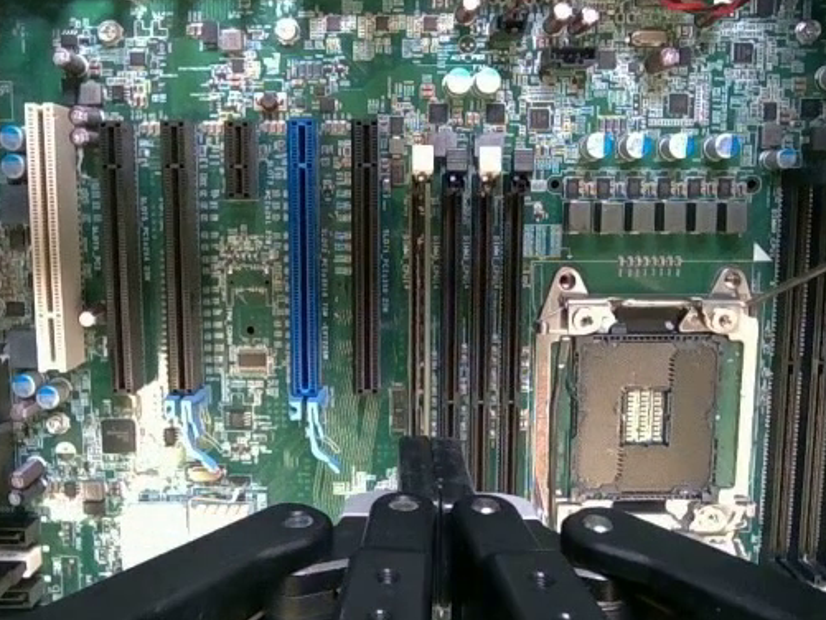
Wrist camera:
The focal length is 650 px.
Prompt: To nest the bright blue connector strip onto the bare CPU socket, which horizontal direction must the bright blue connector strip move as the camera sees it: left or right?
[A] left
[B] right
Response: B

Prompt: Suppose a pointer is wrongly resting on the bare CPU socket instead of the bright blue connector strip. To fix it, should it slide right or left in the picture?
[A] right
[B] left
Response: B

